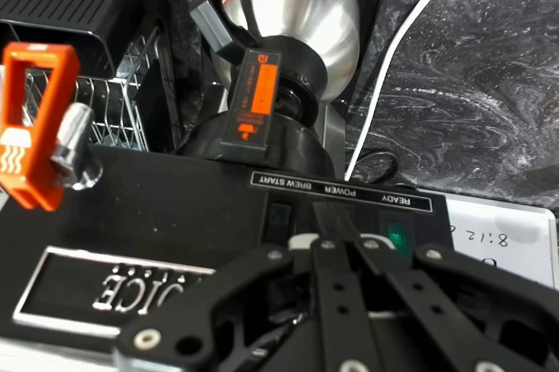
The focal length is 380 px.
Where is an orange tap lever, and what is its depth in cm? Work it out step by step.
Pixel: (24, 172)
Opposite edges: (28, 208), (43, 43)
Span in the image = √((43 − 28)² + (208 − 43)²) = 166 px
Physical span ≈ 6.6 cm
Depth = focal length × physical span / span in the image = 380 × 6.6 / 166 = 15.1 cm
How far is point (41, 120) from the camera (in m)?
0.142
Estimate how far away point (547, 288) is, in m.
0.103
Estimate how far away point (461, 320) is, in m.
0.084
